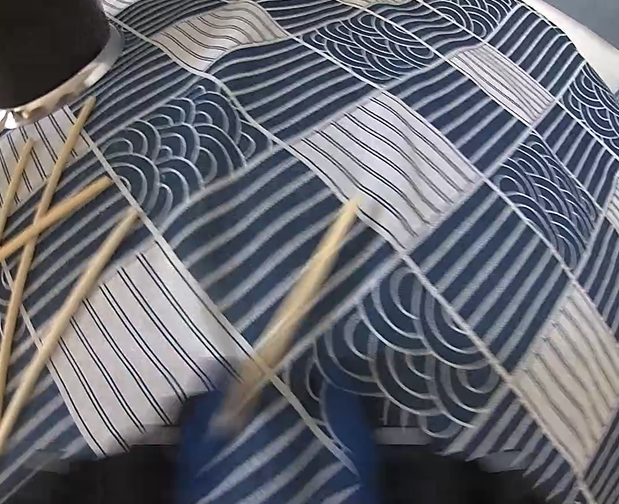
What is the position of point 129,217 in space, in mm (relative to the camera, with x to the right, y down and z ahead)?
(-80, -17, 145)

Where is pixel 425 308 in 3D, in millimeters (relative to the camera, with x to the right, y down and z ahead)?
(49, 23, 141)

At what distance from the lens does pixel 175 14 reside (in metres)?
0.22

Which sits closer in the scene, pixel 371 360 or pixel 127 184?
pixel 371 360

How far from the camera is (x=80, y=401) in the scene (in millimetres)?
111

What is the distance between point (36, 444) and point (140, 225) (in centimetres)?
11.0

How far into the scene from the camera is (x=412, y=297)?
14.2cm

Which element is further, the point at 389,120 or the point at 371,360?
the point at 389,120

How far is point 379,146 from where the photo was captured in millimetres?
173

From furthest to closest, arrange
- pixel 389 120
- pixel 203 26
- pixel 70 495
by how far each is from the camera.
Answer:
pixel 203 26 → pixel 389 120 → pixel 70 495

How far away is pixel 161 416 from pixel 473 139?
0.687ft

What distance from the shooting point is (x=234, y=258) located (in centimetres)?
14.2

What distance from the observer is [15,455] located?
95mm

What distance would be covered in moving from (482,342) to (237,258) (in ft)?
0.36

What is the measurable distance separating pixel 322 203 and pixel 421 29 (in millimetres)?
190

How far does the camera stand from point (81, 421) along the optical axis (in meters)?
0.11

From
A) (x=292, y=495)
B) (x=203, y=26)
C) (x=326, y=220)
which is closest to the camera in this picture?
(x=292, y=495)

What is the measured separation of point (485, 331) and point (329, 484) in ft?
0.30

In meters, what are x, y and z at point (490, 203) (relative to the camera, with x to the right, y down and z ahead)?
(0.094, -0.026, 0.167)

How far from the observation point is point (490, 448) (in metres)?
0.12

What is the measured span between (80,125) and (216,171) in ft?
0.31

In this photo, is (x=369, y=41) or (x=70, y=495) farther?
(x=369, y=41)

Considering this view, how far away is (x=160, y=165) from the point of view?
0.16m
